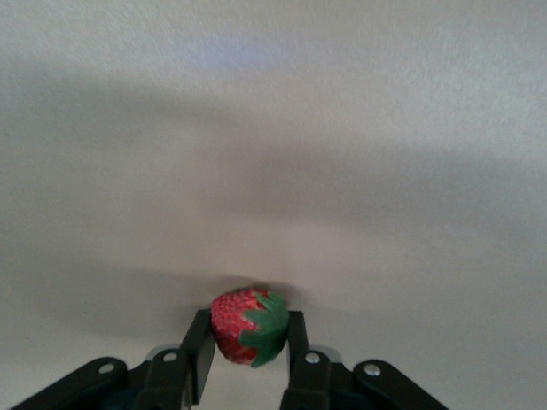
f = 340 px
camera distance difference pixel (74,307) vs pixel (441,106)	1 inch
pixel (56,143) camera depth	6 inches
est. distance pixel (107,405) to the strawberry located at (246,326)	2 inches
estimated depth of the strawberry located at (246,326)	6 inches
pixel (207,161) depth (from camera)	6 inches
real distance pixel (441,106) to pixel (207,161)	4 inches
